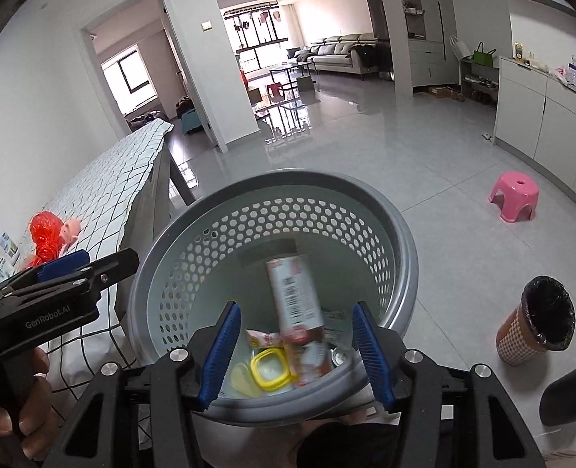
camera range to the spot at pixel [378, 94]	2.787 m.
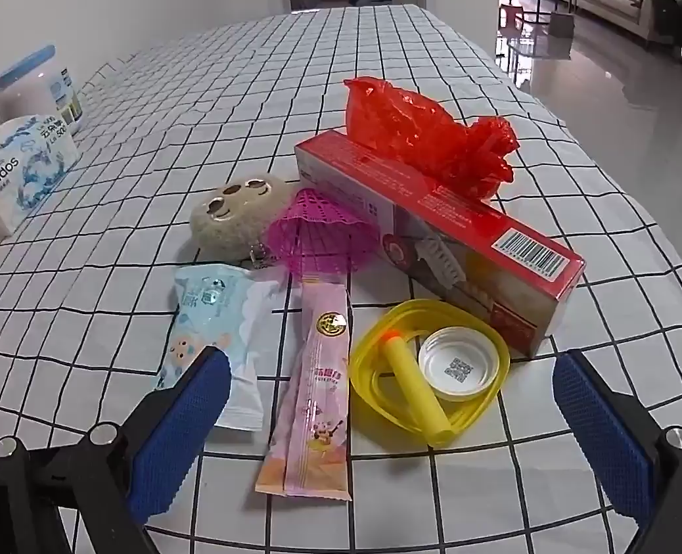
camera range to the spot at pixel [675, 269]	0.215 m.
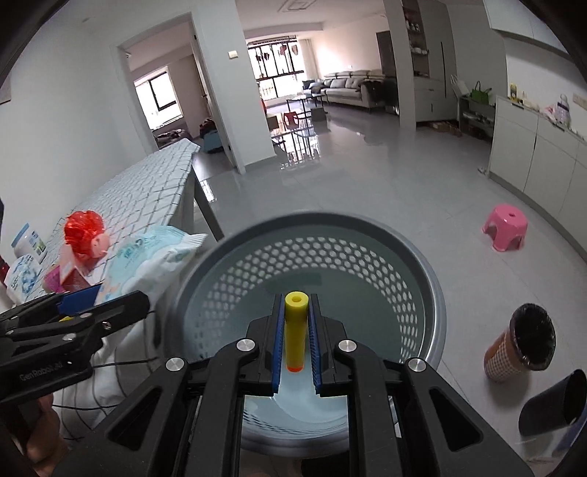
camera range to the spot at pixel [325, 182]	1.790 m.
